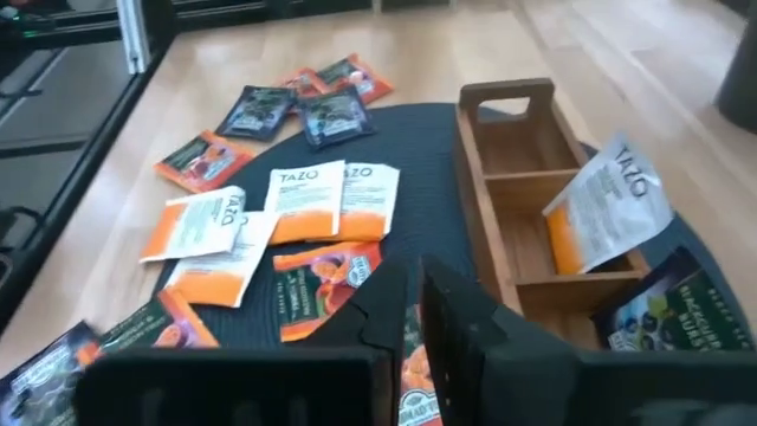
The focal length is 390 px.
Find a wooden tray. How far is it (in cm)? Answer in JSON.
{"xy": [522, 157], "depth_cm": 31.9}
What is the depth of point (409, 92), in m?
0.408
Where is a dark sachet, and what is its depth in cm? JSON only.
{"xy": [335, 117], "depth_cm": 38.0}
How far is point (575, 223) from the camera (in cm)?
23.7
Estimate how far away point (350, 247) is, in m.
0.280
